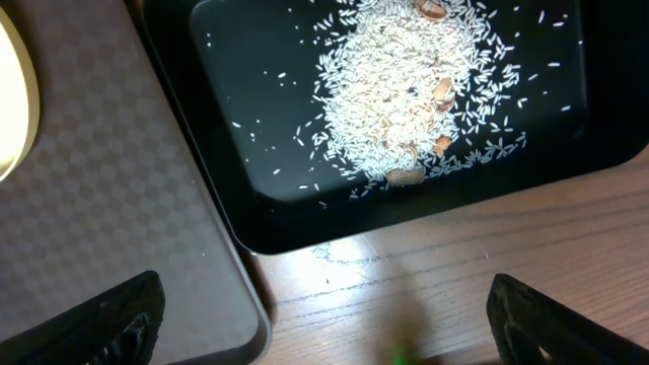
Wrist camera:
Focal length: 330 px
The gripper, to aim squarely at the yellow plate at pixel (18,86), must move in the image up.
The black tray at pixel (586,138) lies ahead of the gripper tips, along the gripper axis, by one hundred fifty-seven millimetres.
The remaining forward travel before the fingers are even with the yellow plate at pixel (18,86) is one hundred sixty-eight millimetres.
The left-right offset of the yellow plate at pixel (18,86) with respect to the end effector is two hundred eighteen millimetres to the left.
